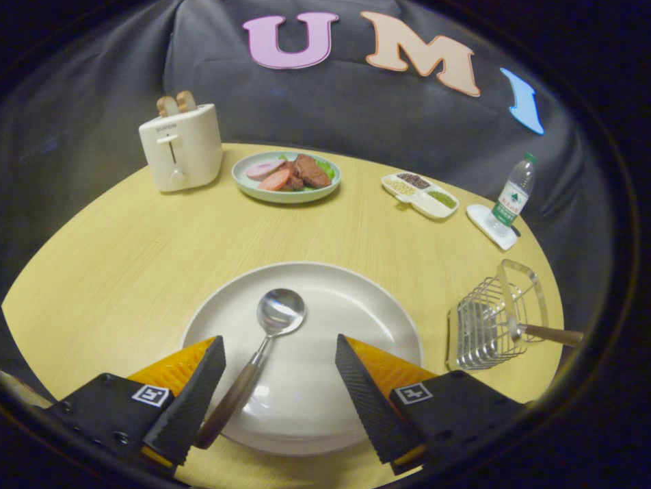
Question: Which is farther out, the pale wood-grain round table seen at (130, 251) or the brown wooden handle seen at (239, 391)? Reply in plain English.
Answer: I'd go with the pale wood-grain round table.

Question: I'd like to know which is nearer the camera: the surface at (277, 411) or the surface at (408, 234). Reply in plain English.
Answer: The surface at (277, 411) is closer.

Question: the depth at the surface at (405, 196) (cm)? No need to be exact. Reply in plain English.
Answer: Around 41 centimeters.

Question: Report the depth value at the surface at (306, 223). Answer in cm. No need to be exact. Reply in plain English.
Answer: Roughly 33 centimeters from the viewpoint.

